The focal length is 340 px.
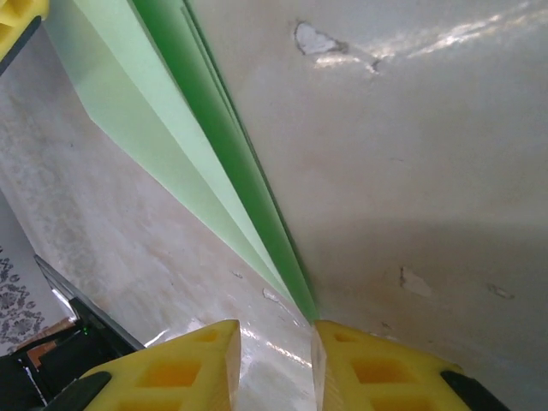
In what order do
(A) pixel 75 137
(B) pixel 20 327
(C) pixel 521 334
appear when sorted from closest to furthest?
(C) pixel 521 334 < (A) pixel 75 137 < (B) pixel 20 327

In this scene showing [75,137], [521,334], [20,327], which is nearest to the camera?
[521,334]

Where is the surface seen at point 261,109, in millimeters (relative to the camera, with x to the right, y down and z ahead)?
(-3, -24, 82)

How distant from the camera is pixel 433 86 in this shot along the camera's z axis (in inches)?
2.15

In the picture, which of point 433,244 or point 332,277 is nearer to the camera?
point 433,244

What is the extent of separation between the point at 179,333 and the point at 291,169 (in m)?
0.164

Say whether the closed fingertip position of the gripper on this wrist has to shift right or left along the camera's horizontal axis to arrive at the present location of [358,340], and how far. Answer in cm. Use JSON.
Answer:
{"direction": "right", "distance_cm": 1.9}

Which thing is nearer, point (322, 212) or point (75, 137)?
point (322, 212)

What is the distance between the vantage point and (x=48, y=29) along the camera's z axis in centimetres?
14.7

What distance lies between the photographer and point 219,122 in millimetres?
95

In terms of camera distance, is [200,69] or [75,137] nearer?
[200,69]

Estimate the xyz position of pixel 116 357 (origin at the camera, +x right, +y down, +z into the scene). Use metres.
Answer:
(-0.177, 0.166, 0.374)

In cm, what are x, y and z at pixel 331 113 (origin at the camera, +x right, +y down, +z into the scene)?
(1.2, -2.0, 6.9)

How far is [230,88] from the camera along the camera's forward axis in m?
0.086

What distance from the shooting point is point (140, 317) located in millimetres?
257

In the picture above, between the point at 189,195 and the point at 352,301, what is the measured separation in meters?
0.069

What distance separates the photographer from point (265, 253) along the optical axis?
10.7 centimetres

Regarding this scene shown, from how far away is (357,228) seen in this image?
78 millimetres

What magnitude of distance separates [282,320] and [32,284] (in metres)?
0.677

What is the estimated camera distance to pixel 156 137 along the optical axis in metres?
0.123

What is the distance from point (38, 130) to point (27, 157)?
87 mm

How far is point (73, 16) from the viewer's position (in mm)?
126

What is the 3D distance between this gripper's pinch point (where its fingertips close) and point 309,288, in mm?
17

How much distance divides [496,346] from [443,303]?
1.2 centimetres

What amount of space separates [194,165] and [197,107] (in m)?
0.022

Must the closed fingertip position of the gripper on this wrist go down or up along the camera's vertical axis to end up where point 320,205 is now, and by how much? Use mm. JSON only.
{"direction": "up", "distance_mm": 36}

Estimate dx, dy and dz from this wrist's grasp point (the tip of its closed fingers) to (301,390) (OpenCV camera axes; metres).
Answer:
(0.010, 0.036, 0.038)
